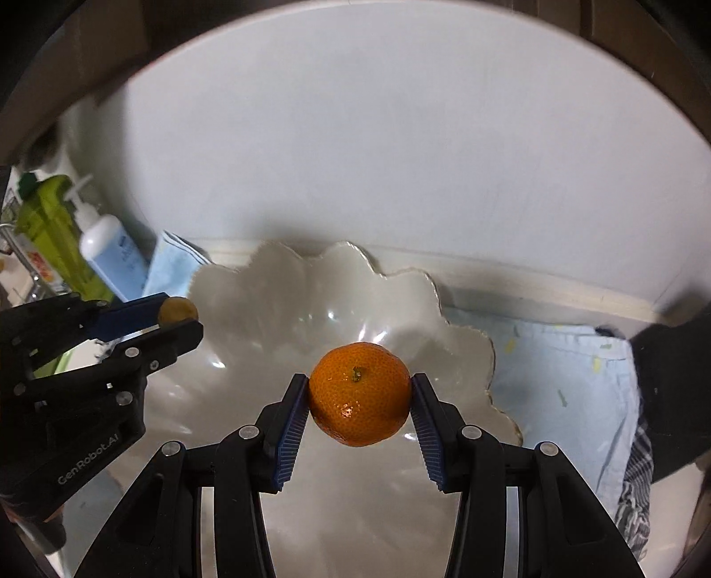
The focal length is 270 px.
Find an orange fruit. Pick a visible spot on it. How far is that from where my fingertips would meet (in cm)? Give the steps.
Where the fingertips would meet: at (361, 381), depth: about 12.9 cm
Orange fruit: at (359, 384), depth: about 10.1 cm
Forward = object depth - fingertip depth = 10.1 - 12.9 = -2.8 cm
Right of the fingertips: about -0.1 cm
Down from the fingertips: about -0.7 cm
Straight-line distance = sqrt(forward^2 + right^2 + down^2) = sqrt((-2.8)^2 + (-0.1)^2 + (-0.7)^2) = 2.9 cm
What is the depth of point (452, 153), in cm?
14.0
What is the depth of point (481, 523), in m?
0.040
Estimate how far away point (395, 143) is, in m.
0.144
